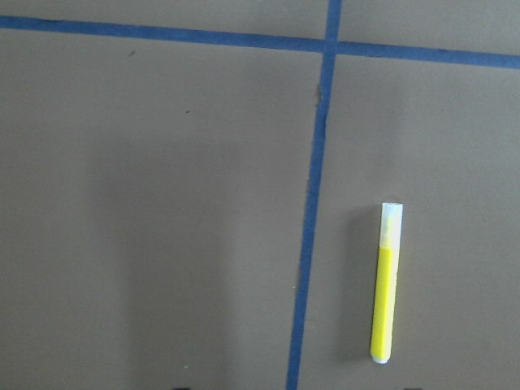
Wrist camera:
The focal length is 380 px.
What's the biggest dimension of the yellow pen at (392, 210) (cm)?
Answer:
13.4 centimetres
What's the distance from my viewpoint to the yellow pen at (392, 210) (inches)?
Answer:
12.0 inches
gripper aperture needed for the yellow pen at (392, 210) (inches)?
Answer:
0.6 inches
